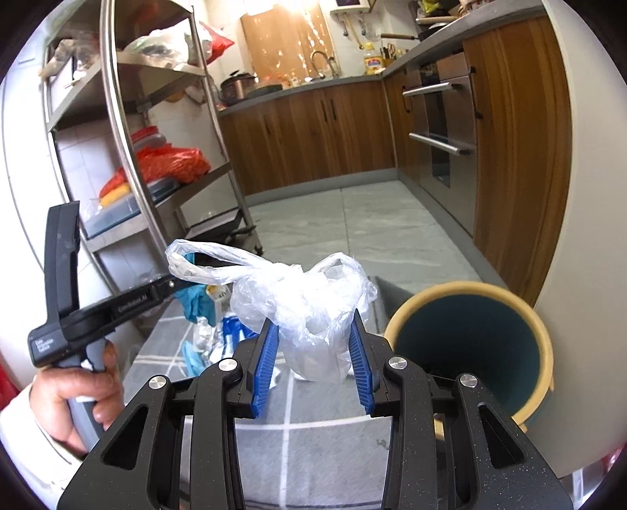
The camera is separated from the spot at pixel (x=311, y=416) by 10.4 inches.
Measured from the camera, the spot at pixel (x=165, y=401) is 2.1 inches away.
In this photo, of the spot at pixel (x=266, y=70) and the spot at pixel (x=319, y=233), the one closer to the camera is the spot at pixel (x=319, y=233).
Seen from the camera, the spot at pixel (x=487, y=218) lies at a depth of 22.1 inches.
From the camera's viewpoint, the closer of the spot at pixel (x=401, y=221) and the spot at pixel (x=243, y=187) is the spot at pixel (x=401, y=221).
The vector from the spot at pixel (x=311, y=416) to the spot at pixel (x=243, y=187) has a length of 68.4 inches.
